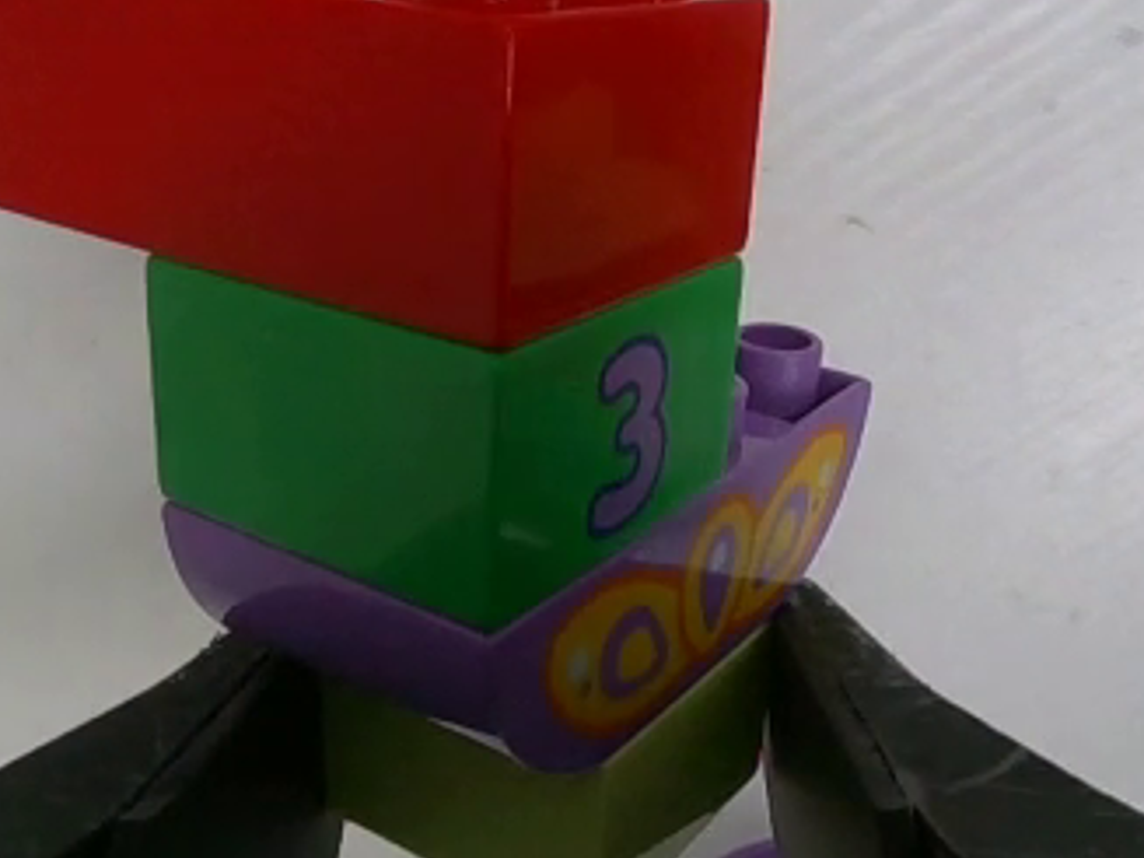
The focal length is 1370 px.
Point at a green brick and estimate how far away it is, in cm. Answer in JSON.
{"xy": [435, 471], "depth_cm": 8.9}
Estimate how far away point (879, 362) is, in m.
0.200
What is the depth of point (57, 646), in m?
0.217
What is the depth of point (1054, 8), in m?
0.184
